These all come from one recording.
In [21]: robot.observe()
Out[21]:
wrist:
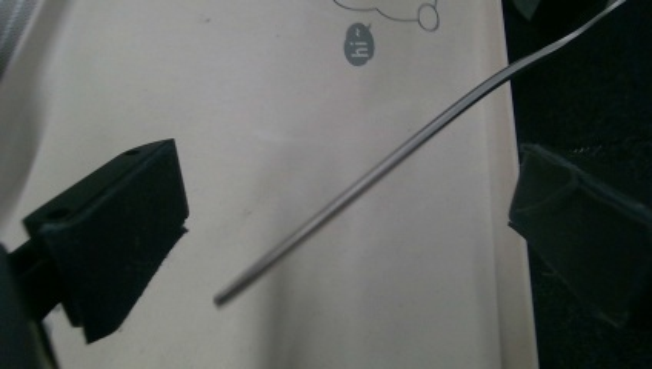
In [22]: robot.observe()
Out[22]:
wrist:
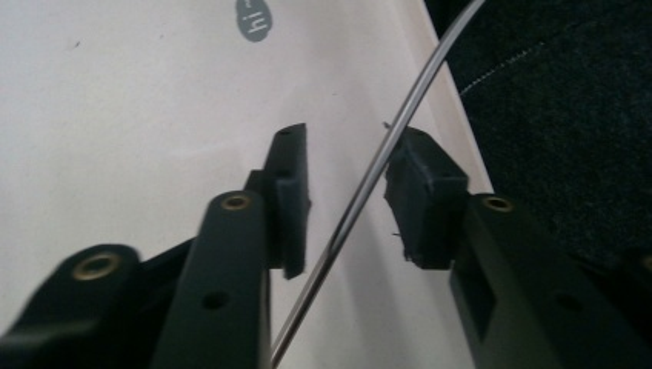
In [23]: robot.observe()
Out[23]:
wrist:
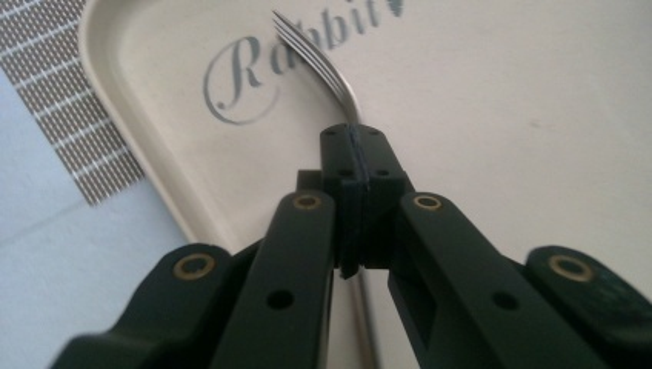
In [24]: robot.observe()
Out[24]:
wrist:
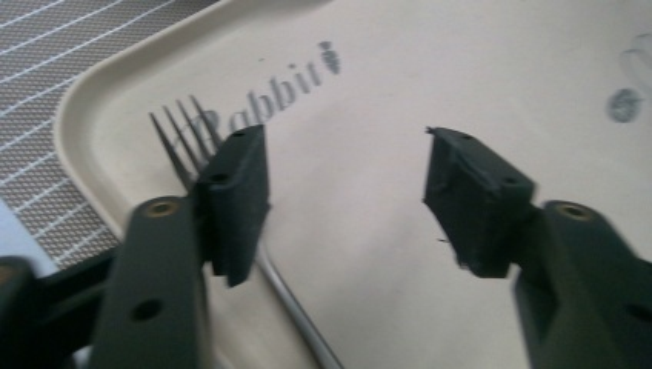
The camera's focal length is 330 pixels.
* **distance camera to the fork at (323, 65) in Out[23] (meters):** 0.14
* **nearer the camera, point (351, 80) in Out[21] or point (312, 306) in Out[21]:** point (312, 306) in Out[21]
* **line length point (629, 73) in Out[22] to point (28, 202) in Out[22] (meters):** 0.28
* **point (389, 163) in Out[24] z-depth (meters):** 0.16
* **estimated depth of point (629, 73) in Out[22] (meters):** 0.14
